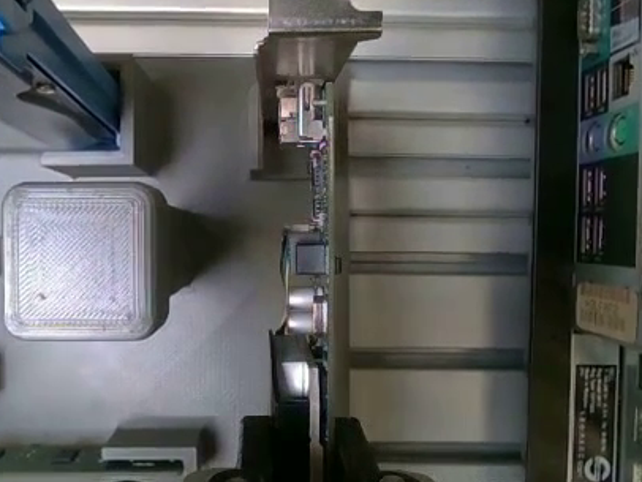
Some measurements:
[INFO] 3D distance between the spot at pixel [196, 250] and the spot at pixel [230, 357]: 1.8 in
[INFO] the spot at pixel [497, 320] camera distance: 10.4 in
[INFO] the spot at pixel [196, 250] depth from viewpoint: 9.7 in
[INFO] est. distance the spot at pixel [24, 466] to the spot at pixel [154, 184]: 4.7 in
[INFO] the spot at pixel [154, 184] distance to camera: 9.6 in
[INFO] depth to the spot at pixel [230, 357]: 9.8 in
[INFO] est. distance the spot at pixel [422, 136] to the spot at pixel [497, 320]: 3.2 in
